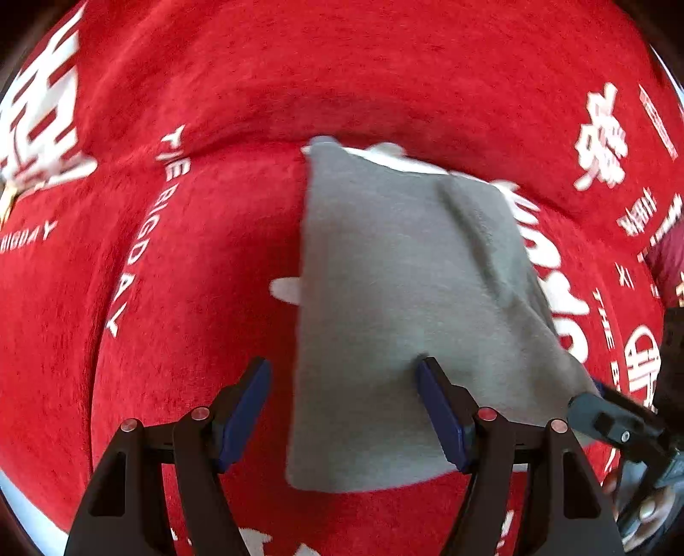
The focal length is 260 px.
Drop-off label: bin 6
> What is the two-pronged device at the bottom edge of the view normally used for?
Gripping and picking up objects
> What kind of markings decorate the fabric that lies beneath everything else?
It is printed with white Chinese characters and English lettering.
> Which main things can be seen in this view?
A grey piece of cloth, a red fabric cover with white writing, and black gripper fingers with blue pads.
> Give me the range from the camera to the red blanket at <192, 265>. I need it in m. Tell me briefly.
About 0.203 m from the camera.
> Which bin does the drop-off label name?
Bin 6
